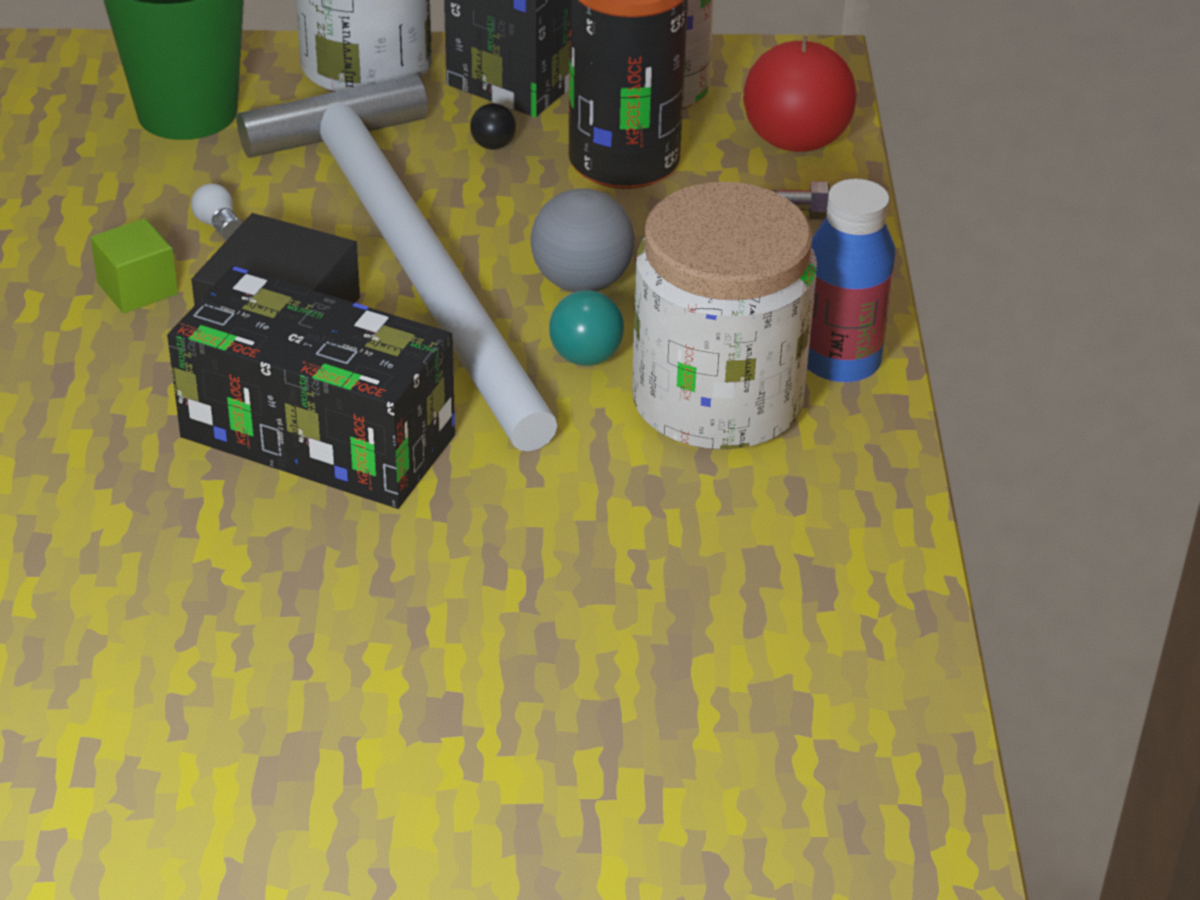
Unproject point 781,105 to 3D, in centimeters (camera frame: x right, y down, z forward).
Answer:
(10.5, -19.9, 136.7)

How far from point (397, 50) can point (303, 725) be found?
1.686 feet

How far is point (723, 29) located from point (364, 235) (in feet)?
6.447

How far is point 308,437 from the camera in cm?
116.0

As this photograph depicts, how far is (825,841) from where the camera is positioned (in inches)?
39.92

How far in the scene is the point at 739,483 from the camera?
1185 millimetres

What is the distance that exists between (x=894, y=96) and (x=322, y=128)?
71.95 inches

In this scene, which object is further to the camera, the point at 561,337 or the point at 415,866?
the point at 561,337

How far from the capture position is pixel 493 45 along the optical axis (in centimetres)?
141.3

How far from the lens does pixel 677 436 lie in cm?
119.8

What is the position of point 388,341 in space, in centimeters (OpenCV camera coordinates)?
(-10.3, -5.3, 115.5)

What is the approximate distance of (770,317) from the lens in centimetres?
114.6

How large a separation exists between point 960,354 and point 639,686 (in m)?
1.685

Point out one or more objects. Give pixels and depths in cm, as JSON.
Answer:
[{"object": "block", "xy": [134, 265], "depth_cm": 126.3}, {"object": "ball", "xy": [582, 240], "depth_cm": 126.0}]

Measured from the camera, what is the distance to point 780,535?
3.796ft

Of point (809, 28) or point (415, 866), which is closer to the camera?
point (415, 866)

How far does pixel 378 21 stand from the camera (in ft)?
4.602
